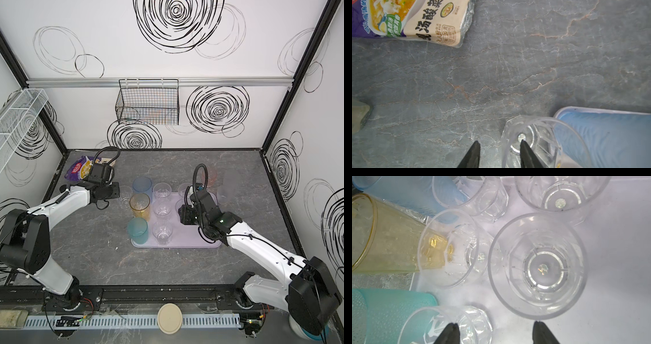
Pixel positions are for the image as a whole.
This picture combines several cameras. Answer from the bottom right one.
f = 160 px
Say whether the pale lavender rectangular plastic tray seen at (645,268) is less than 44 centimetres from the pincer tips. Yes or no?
yes
